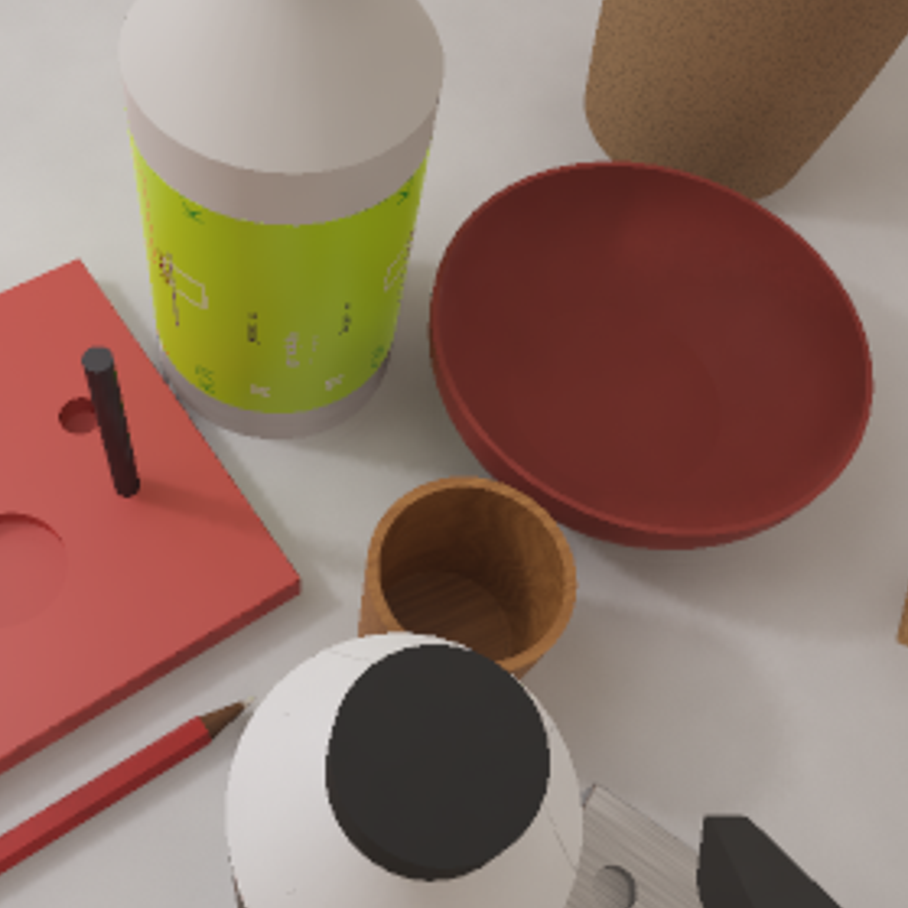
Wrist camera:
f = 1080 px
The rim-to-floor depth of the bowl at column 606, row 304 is 1.4 inches.
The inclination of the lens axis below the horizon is 60°.
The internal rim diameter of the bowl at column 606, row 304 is 4.6 inches.
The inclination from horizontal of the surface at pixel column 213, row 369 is 90°.
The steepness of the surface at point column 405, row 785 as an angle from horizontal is 0°.
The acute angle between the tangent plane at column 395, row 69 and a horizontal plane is 55°.
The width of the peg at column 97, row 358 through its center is 0.3 inches.
